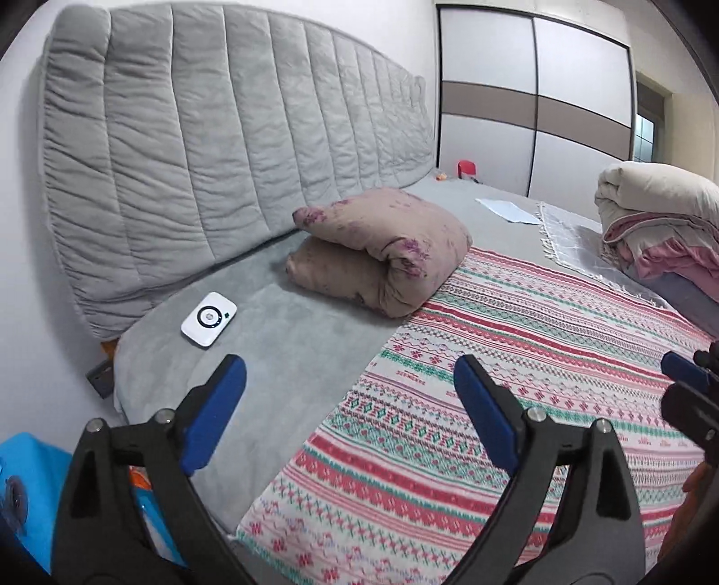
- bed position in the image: (x=287, y=333)
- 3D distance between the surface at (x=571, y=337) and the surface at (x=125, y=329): 0.78m
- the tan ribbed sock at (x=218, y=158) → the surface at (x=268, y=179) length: not visible
